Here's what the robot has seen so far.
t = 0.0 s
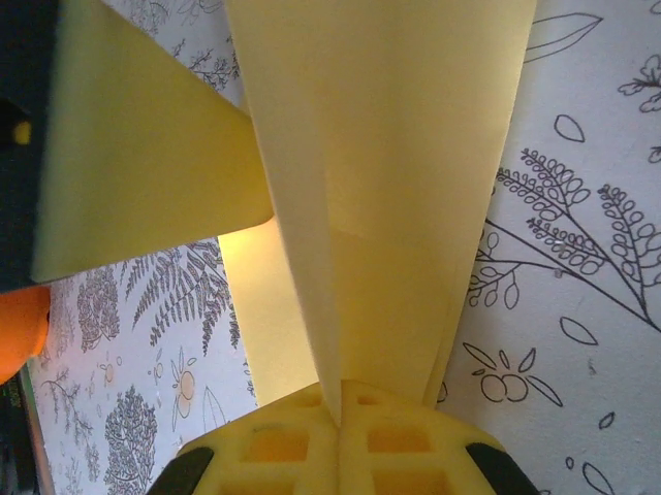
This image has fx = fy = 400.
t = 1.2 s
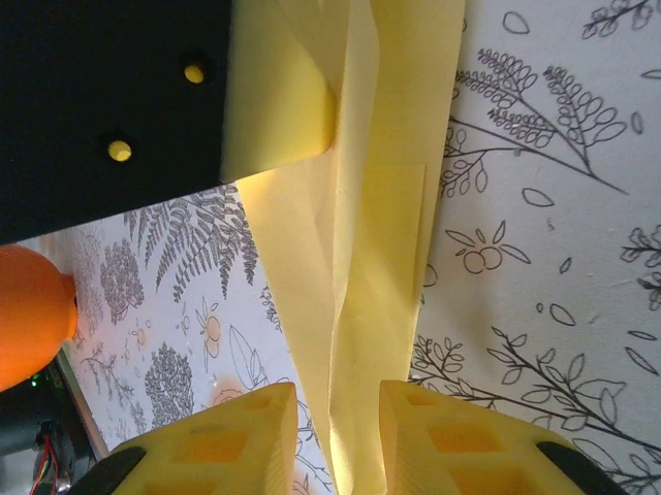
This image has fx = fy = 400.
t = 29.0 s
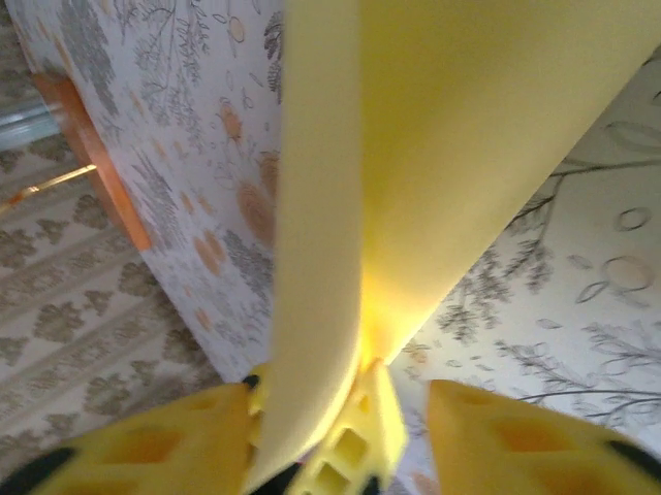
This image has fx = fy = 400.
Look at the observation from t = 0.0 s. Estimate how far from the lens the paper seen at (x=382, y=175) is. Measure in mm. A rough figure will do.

About 98 mm from the camera.

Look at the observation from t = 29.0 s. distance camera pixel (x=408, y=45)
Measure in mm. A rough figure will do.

Approximately 90 mm.

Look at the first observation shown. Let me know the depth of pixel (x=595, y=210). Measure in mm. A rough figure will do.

70 mm or so.

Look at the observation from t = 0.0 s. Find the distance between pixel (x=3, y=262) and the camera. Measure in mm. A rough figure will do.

Estimated at 44 mm.

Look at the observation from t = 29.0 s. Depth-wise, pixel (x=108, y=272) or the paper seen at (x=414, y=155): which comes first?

The nearer one is the paper seen at (x=414, y=155).

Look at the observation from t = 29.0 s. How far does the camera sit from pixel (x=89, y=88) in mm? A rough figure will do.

Looks like 369 mm.

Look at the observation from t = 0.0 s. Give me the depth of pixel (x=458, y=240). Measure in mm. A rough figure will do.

86 mm or so.

